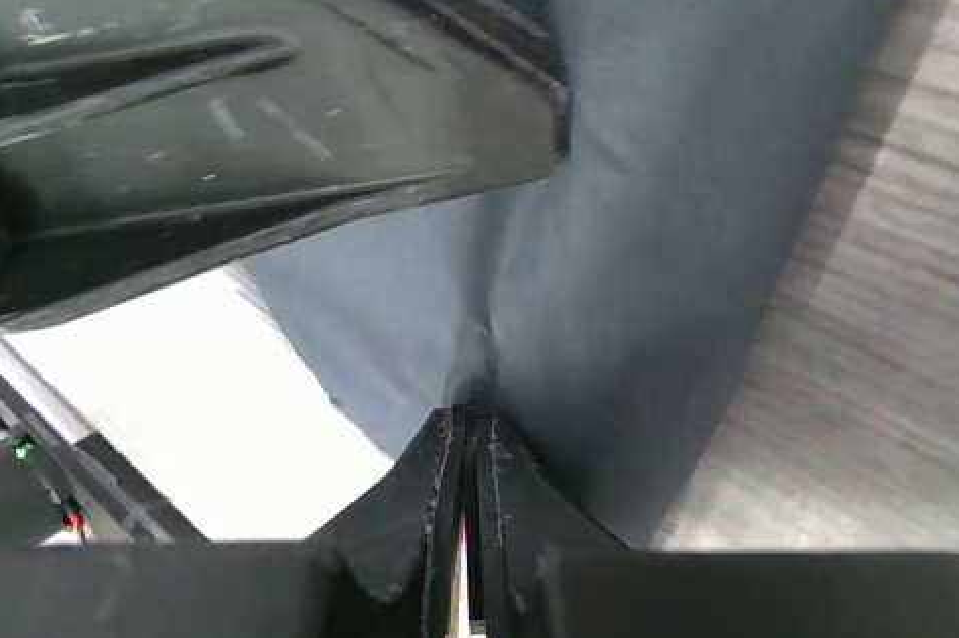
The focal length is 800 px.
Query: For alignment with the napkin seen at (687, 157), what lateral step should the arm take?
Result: 28 mm right.
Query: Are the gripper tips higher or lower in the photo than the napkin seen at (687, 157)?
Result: Lower.
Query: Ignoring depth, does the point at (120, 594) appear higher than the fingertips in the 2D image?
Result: No.
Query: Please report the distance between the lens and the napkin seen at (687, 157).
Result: Roughly 99 mm.
